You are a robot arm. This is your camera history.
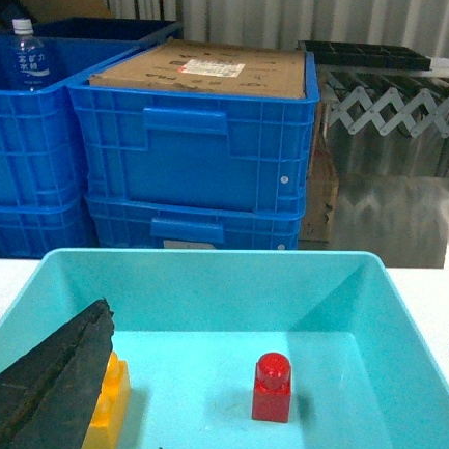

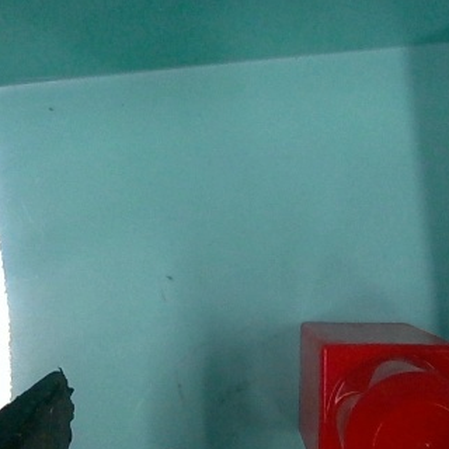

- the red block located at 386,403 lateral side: right
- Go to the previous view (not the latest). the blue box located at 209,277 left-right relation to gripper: left
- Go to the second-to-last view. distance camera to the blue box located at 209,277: 40.9 cm
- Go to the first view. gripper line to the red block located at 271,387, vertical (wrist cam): down by 21.5 cm
